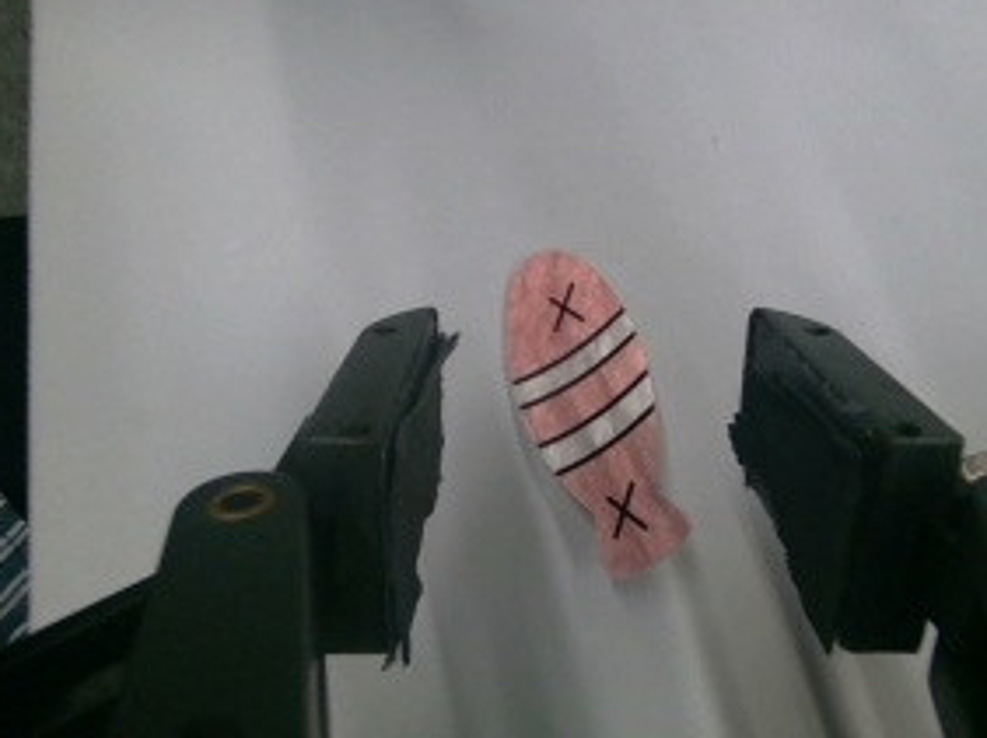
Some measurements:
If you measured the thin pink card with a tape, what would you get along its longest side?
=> ~5.6 centimeters
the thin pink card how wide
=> ~2.1 centimeters
